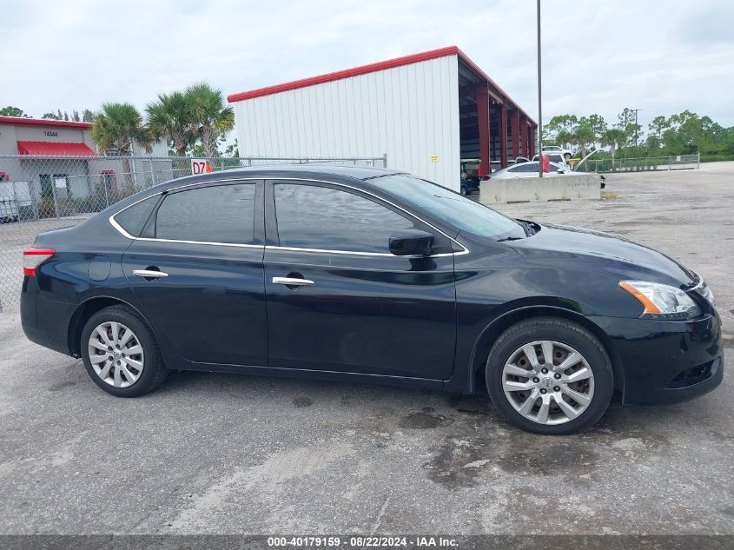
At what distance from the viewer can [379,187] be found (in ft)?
12.8

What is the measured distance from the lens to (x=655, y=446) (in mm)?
3309

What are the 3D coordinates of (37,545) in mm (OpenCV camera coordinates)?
(-1461, 1199, 2699)

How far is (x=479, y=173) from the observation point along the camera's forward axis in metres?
29.3

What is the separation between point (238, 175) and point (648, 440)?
3053 mm

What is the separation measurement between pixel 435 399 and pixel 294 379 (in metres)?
0.97

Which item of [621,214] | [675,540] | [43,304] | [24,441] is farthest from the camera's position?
[621,214]

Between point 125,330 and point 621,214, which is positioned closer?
point 125,330

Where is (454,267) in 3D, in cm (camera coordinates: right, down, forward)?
(51, -5, 357)

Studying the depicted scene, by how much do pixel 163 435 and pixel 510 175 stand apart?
23.8 m

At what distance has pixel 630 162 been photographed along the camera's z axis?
204ft

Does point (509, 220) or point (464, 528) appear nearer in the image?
point (464, 528)

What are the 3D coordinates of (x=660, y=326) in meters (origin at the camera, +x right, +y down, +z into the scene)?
(1.58, 0.28, 3.27)

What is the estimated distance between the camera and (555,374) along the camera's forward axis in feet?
11.1

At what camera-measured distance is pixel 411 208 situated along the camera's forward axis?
3.76 m

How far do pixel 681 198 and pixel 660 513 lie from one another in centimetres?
1969

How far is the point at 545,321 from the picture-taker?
3.41 metres

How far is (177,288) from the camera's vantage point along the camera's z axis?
4.11m

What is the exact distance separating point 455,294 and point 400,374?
2.01ft

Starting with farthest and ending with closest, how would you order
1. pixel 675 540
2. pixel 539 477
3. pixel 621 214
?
pixel 621 214, pixel 539 477, pixel 675 540

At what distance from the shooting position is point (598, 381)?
10.9 ft

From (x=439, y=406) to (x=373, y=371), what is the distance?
0.55 m

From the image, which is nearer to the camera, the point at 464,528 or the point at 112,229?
the point at 464,528
